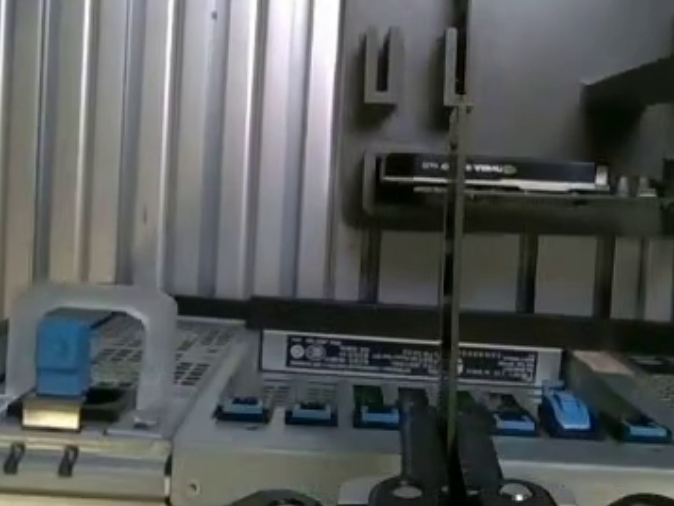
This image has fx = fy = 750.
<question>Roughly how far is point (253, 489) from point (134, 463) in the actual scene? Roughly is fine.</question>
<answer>33 millimetres.</answer>
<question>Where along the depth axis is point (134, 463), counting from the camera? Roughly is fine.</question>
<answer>205 millimetres.</answer>
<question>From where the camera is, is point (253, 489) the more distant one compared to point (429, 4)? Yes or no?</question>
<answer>No.</answer>
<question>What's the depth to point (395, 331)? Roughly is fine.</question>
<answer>356 millimetres.</answer>
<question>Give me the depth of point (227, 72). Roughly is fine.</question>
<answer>360 millimetres.</answer>
